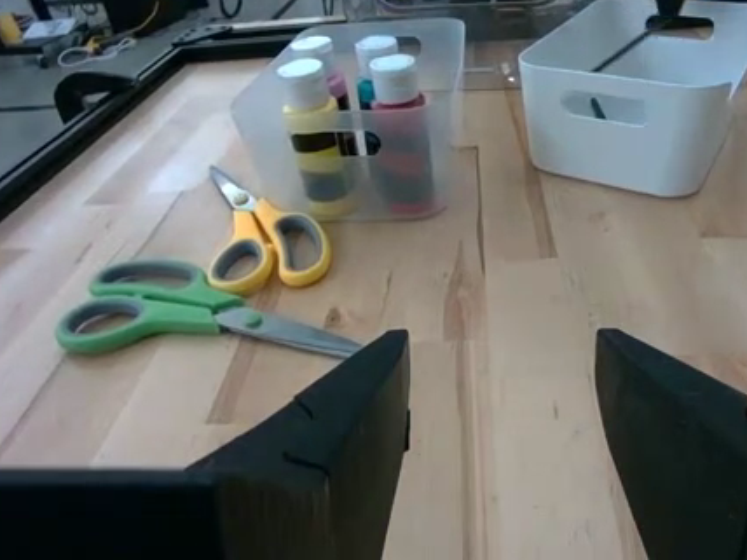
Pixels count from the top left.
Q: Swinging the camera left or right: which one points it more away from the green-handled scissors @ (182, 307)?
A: Right
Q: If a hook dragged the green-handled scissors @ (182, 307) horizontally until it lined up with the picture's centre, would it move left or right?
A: Right
